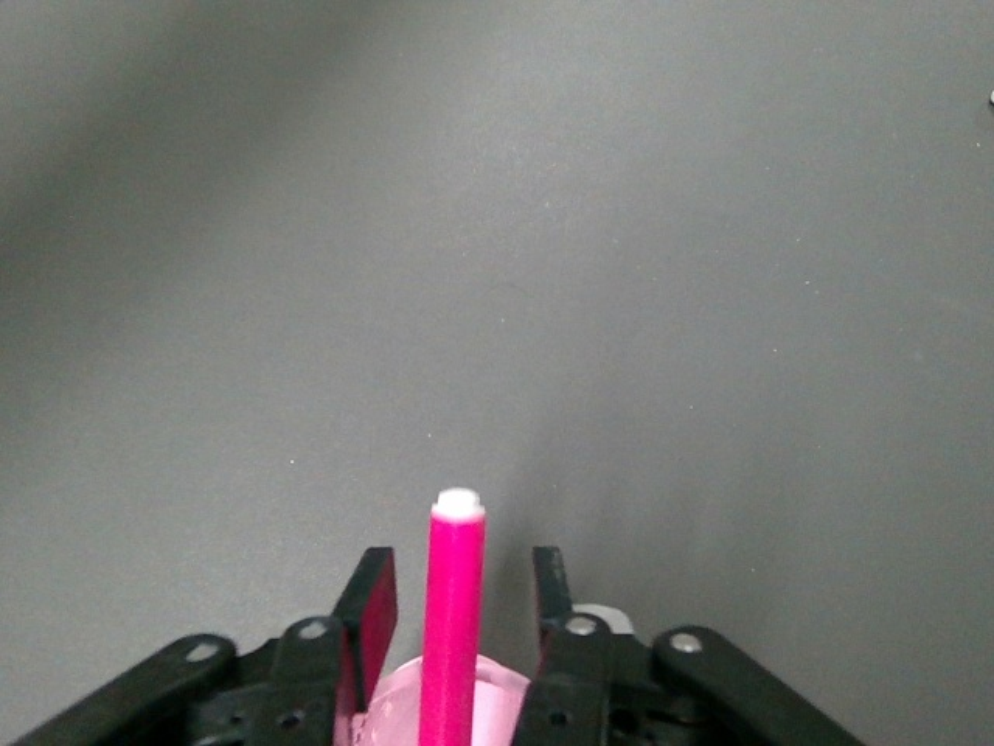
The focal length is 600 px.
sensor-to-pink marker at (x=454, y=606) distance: 148 millimeters
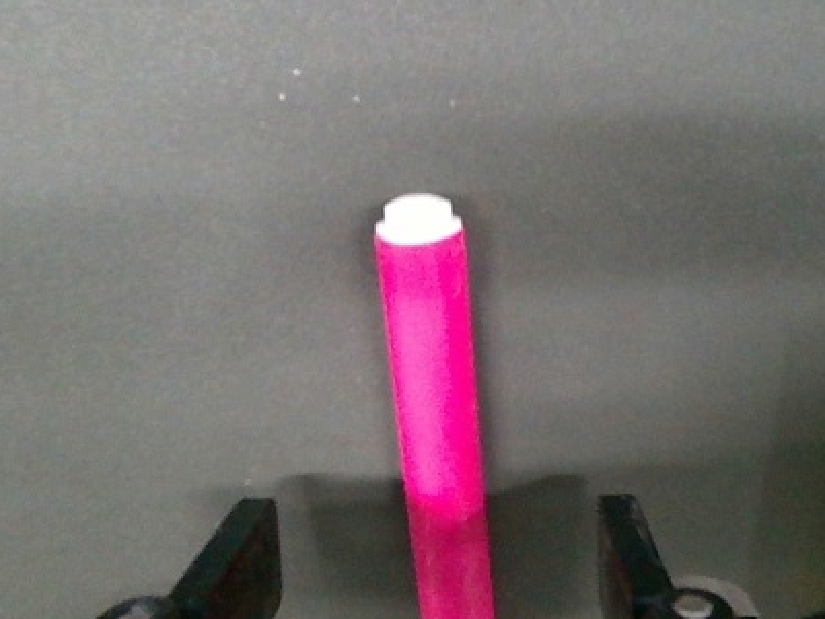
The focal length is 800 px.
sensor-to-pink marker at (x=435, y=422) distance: 153 millimeters
